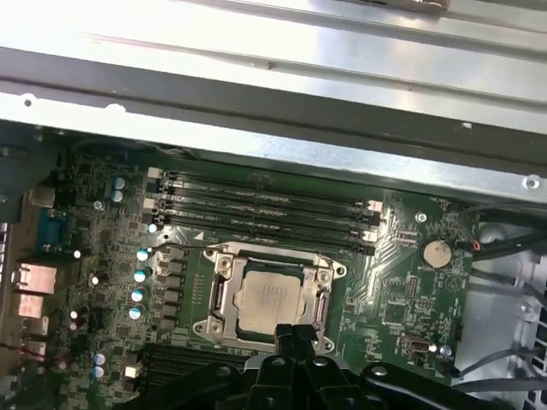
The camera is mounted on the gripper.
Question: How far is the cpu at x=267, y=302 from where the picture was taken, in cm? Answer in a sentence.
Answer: From where the picture was taken, the cpu at x=267, y=302 is about 23.8 centimeters away.

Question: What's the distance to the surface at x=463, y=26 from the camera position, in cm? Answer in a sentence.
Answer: Relative to the camera, the surface at x=463, y=26 sits at a depth of 26.3 centimeters.

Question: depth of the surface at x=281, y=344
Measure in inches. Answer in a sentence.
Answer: From the lens, the surface at x=281, y=344 is about 5.4 inches away.

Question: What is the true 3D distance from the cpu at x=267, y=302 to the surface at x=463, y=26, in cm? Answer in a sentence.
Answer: The direct distance between the cpu at x=267, y=302 and the surface at x=463, y=26 works out to 26.1 centimeters.

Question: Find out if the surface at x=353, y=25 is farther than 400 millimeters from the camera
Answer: no

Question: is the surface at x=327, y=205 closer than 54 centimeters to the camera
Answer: yes

